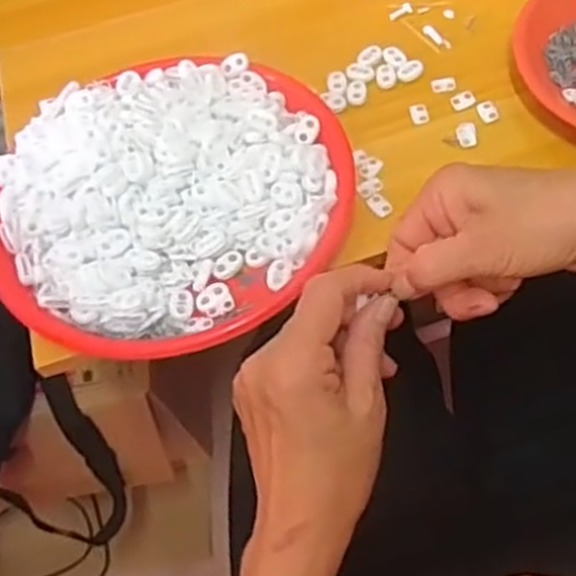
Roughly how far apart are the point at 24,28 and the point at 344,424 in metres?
0.48

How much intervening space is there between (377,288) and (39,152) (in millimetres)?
265

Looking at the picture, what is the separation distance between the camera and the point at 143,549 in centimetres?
93.8

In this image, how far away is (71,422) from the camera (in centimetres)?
80.4

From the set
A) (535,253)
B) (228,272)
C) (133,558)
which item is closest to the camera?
(535,253)

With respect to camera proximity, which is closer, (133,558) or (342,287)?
(342,287)

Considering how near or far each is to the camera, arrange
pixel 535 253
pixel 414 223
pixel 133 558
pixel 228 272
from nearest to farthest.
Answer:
pixel 535 253 → pixel 414 223 → pixel 228 272 → pixel 133 558

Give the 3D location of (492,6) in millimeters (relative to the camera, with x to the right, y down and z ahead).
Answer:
(167, -228, 607)

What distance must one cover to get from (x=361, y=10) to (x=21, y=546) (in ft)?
2.30

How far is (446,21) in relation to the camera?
606 millimetres

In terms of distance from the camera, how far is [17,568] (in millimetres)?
929

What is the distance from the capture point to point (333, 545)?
357 mm

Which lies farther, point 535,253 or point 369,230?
point 369,230

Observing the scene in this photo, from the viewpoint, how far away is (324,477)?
35.2cm

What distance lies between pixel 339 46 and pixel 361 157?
125 mm

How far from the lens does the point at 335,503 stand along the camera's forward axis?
0.35 m

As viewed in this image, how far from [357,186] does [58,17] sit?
0.32 meters

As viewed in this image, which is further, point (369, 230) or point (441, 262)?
point (369, 230)

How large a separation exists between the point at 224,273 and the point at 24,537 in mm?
574

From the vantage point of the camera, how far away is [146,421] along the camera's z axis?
80.3 cm

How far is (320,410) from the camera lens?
1.163 feet

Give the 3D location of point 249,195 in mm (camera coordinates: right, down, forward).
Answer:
(-22, -62, 519)

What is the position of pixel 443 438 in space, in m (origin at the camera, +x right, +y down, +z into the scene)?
(0.130, 0.123, 0.634)
